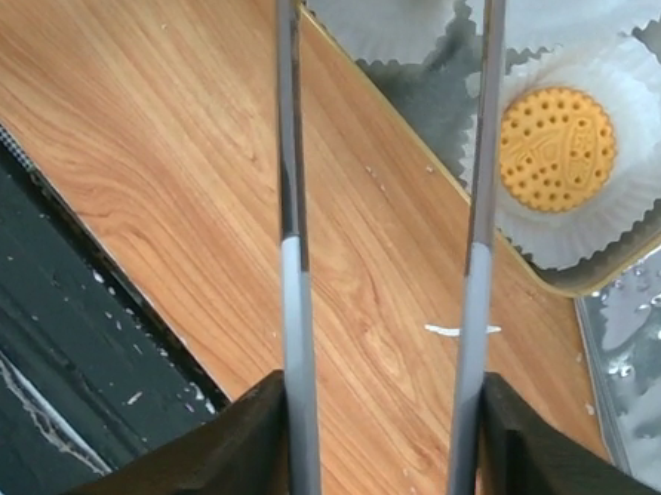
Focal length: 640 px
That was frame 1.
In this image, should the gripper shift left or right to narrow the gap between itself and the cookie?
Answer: Right
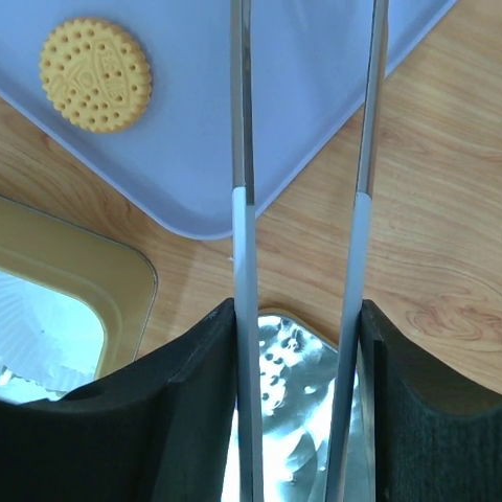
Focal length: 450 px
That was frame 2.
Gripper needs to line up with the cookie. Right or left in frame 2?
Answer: Left
